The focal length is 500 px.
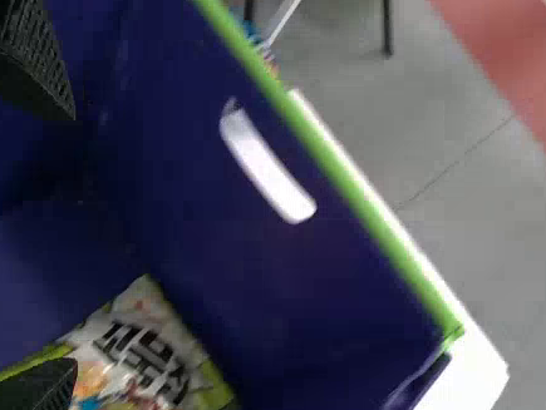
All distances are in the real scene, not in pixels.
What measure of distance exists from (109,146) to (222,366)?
255 millimetres

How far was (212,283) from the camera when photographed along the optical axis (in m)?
0.458

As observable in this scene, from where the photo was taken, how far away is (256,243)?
1.266 ft

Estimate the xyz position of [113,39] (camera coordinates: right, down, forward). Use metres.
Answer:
(-0.126, -0.131, 0.399)

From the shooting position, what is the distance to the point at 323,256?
337 millimetres

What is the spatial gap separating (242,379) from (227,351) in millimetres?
32

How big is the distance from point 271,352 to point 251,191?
15.9cm

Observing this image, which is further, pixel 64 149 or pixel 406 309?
pixel 64 149

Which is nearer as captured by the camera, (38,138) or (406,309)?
(406,309)

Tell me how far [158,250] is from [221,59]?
0.799ft

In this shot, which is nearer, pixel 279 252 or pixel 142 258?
pixel 279 252

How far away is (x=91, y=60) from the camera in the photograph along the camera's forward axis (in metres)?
0.404

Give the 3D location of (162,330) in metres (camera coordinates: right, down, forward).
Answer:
(-0.114, 0.130, 0.504)

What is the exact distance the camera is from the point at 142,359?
477mm

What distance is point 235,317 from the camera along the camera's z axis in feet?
1.490

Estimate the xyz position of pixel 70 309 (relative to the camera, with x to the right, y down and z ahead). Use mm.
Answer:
(-211, 109, 507)

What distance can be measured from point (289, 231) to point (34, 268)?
30.9 cm

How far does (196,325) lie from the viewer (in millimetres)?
515

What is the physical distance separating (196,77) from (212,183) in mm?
84

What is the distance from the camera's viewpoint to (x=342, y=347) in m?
0.363

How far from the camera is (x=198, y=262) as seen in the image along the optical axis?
460mm
